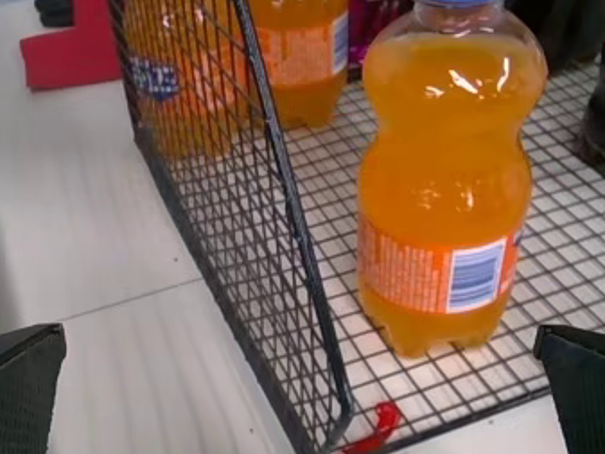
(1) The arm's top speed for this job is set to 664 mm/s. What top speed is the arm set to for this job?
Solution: The arm's top speed is set to 664 mm/s.
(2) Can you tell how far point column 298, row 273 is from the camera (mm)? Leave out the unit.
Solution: 202
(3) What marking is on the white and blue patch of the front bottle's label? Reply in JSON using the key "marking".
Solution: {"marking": "barcode"}
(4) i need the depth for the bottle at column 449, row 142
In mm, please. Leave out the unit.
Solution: 239
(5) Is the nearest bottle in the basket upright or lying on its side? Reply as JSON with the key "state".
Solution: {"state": "upright"}
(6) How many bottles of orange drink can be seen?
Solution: Three bottles
